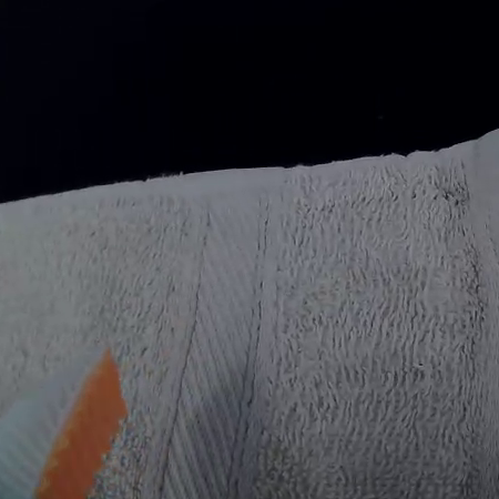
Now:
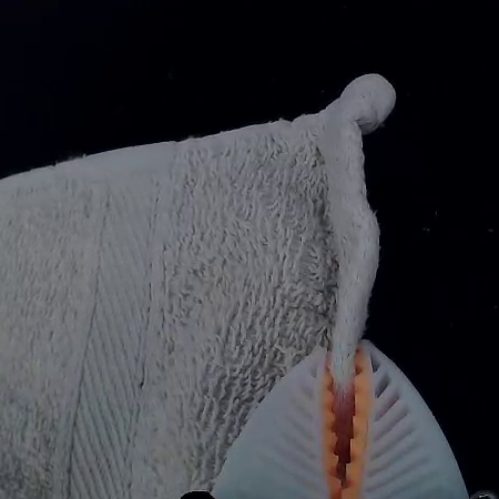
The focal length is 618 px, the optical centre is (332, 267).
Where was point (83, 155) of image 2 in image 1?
[180, 173]
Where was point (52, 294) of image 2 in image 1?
[146, 309]
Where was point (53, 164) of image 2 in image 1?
[144, 179]
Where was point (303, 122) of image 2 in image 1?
[419, 158]
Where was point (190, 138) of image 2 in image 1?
[299, 165]
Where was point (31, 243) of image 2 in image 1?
[119, 257]
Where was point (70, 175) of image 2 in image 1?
[164, 192]
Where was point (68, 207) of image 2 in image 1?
[163, 224]
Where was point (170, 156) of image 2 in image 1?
[279, 182]
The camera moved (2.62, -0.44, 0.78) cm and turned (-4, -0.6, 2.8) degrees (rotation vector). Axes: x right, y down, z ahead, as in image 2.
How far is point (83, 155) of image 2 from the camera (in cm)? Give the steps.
In image 1: (180, 173)
Lens distortion: too large to triangulate
Estimated depth: about 15.3 cm
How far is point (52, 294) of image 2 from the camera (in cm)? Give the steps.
In image 1: (146, 309)
Lens distortion: too large to triangulate
Estimated depth: about 14.1 cm
